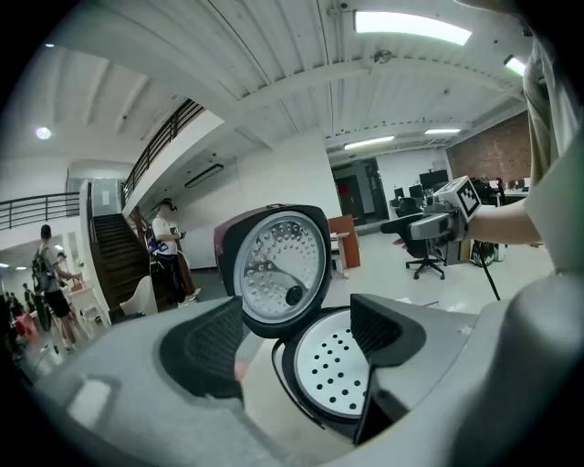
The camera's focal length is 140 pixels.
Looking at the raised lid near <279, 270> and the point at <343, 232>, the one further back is the point at <343, 232>.
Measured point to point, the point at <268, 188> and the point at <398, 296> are 2.79m apart.
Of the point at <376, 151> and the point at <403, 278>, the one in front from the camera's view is the point at <403, 278>.
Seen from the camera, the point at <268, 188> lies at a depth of 2.72m.
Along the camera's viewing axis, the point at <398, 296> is 1.31m out.
